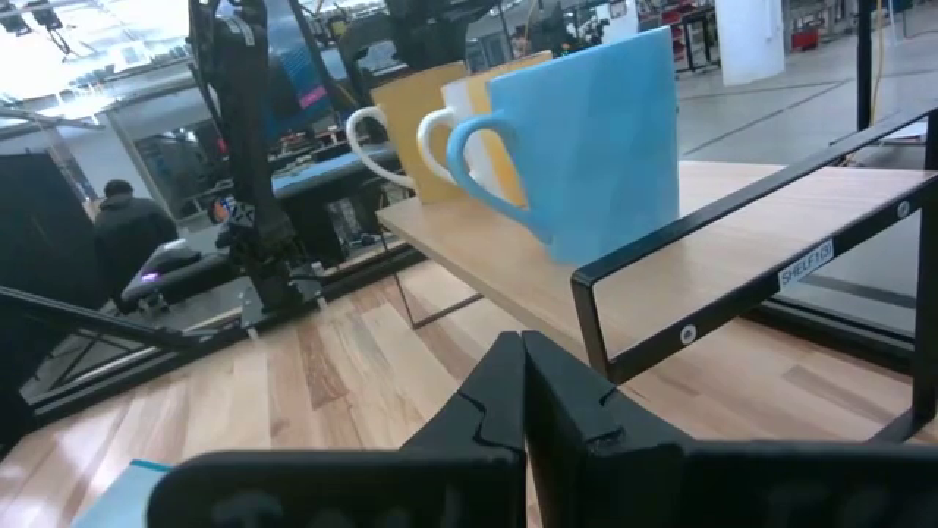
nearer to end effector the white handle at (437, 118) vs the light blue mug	the light blue mug
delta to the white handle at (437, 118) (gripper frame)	left 35 mm, up 36 mm, forward 264 mm
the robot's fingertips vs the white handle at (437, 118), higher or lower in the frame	lower
